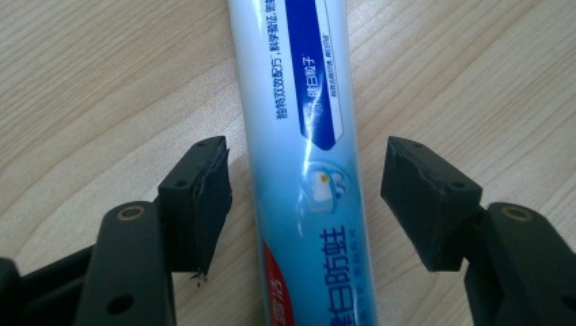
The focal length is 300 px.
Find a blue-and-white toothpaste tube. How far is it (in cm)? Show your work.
Pixel: (291, 31)
Edge pixels: (250, 167), (356, 156)
Apparent size = √((356 − 250)² + (167 − 156)²) = 107 px
Real size ≈ 3.5 cm
Distance = focal length × real size / apparent size = 300 × 3.5 / 107 = 9.8 cm
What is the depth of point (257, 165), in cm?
10.0
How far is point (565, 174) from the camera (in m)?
0.13
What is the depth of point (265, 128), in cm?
9.7
